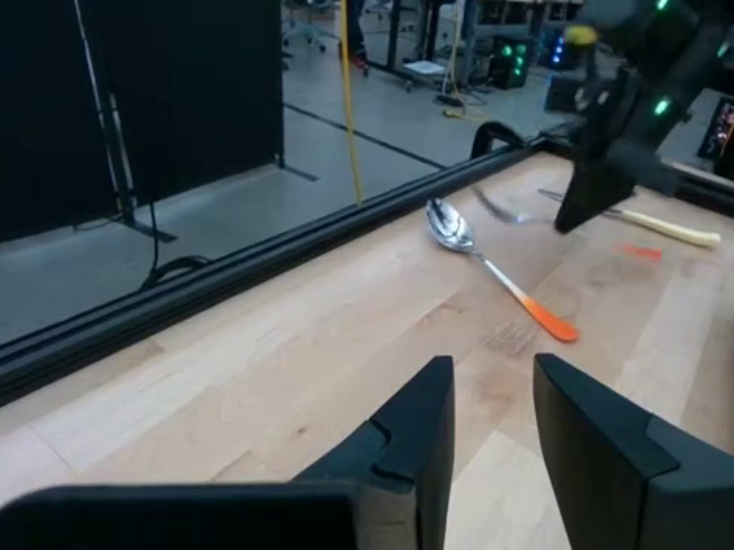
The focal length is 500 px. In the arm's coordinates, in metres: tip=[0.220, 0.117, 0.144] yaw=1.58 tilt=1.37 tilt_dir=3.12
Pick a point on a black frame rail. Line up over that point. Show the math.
Black frame rail: at (255, 263)
Going straight down, the gripper lands: below the image
Error right in the image ≈ -0.137 m
Error up in the image ≈ 0.256 m
Image right, in the arm's axes = (cos(yaw), sin(yaw)) = (cos(1.58), sin(1.58)) = (-0.009, 1.000)
Image up, in the arm's axes = (-sin(yaw), cos(yaw)) = (-1.000, -0.009)
Move = error right · image right + error up · image up = -0.137 · (-0.009, 1.000) + 0.256 · (-1.000, -0.009) = (-0.255, -0.139) m
Target = tip + move = (0.220, 0.117) + (-0.255, -0.139) = (-0.035, -0.022) m
Length of the move = √((-0.255)² + (-0.139)²) = 0.290 m
Lined up before moving (within 0.02 m)? 0.290 ≥ 0.02, so no
